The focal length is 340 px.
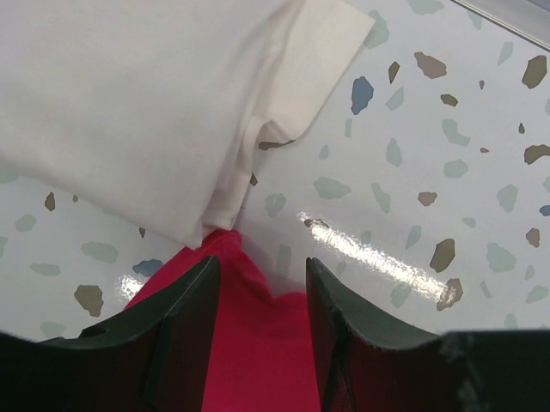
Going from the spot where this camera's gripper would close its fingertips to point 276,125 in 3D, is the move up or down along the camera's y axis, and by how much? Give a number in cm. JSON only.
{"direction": "up", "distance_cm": 6.5}

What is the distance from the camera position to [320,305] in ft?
0.32

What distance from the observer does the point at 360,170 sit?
19.0 cm

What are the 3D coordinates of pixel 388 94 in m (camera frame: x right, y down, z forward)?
(0.062, -0.065, 0.190)

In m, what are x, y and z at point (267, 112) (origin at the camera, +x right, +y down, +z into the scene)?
(-0.007, -0.051, 0.175)

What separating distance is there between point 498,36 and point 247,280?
0.653ft

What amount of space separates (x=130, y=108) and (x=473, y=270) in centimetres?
20.2

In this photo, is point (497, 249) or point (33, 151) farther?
point (497, 249)

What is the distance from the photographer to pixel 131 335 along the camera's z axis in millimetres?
68

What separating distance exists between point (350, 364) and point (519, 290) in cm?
18.2

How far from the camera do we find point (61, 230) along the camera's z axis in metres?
0.19

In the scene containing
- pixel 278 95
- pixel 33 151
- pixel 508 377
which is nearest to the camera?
pixel 508 377

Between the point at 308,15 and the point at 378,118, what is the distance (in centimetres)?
6.8

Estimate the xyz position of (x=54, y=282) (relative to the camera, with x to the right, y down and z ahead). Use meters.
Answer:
(-0.128, 0.042, 0.187)

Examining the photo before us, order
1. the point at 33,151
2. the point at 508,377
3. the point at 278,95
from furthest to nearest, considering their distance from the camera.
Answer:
the point at 278,95
the point at 33,151
the point at 508,377

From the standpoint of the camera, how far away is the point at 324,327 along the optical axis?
91 mm

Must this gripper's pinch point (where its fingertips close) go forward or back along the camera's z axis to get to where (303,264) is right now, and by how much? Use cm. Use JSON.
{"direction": "forward", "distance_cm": 4.1}

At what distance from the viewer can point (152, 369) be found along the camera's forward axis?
6.7 cm

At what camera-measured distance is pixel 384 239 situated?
0.19 m

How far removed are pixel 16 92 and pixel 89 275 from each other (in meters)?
0.10

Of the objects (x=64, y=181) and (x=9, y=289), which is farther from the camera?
(x=9, y=289)

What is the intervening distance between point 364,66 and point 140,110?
4.86 inches

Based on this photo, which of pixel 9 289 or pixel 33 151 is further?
pixel 9 289

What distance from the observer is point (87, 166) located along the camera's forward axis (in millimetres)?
150

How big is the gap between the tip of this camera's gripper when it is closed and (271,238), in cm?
4.2

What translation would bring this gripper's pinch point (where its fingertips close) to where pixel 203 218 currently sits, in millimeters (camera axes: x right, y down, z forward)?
(-29, -20, 15)

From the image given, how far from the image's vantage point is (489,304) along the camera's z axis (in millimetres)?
191
